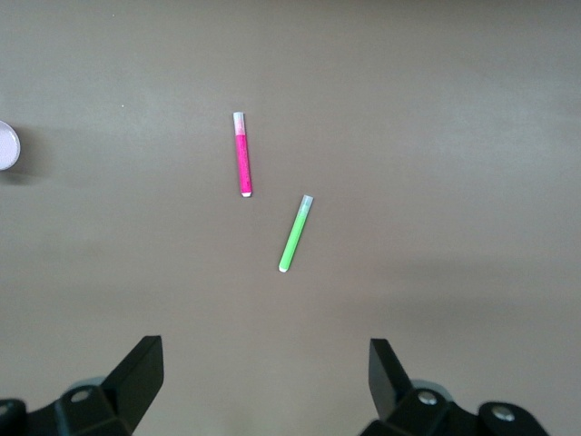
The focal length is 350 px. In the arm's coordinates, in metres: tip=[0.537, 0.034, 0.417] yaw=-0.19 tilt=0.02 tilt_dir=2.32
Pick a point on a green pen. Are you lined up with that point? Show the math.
Green pen: at (296, 234)
Where the gripper would land: (288, 229)
Offset right in the picture ~ 0.013 m
Offset up in the picture ~ -0.009 m
Picture right, in the arm's axes = (cos(yaw), sin(yaw)) = (cos(-0.19), sin(-0.19)) = (0.982, -0.189)
Picture up, in the arm's axes = (-sin(yaw), cos(yaw)) = (0.189, 0.982)
Move = offset right * picture right + offset up * picture up = 0.013 * (0.982, -0.189) + (-0.009) * (0.189, 0.982) = (0.011, -0.011) m
Target = tip + move = (0.537, 0.034) + (0.011, -0.011) = (0.548, 0.023) m
Length of the move = sqrt(0.011**2 + (-0.011)**2) = 0.016 m
Lined up (within 0.02 m)? 0.016 < 0.02, so yes
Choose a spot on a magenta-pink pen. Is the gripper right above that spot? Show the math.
Magenta-pink pen: at (241, 154)
Where the gripper would land: (288, 229)
Offset right in the picture ~ -0.072 m
Offset up in the picture ~ 0.122 m
Picture right, in the arm's axes = (cos(yaw), sin(yaw)) = (cos(-0.19), sin(-0.19)) = (0.982, -0.189)
Picture up, in the arm's axes = (-sin(yaw), cos(yaw)) = (0.189, 0.982)
Move = offset right * picture right + offset up * picture up = -0.072 * (0.982, -0.189) + 0.122 * (0.189, 0.982) = (-0.048, 0.133) m
Target = tip + move = (0.537, 0.034) + (-0.048, 0.133) = (0.489, 0.167) m
Length of the move = sqrt((-0.048)**2 + 0.133**2) = 0.141 m
Lined up (within 0.02 m)? 0.141 >= 0.02, so no
